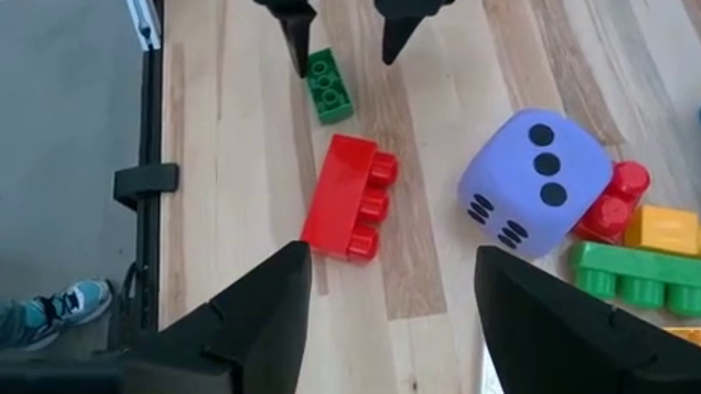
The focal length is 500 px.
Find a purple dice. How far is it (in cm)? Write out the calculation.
Location: (534, 184)
Edges: (490, 234), (578, 125)
Apparent size = sqrt((578 - 490)**2 + (234 - 125)**2) = 140 px
Real size ~ 9.9 cm
Distance = focal length * real size / apparent size = 500 * 9.9 / 140 = 35.4 cm
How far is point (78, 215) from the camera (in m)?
1.39
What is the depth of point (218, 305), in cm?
7.4
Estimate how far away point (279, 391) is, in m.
0.08
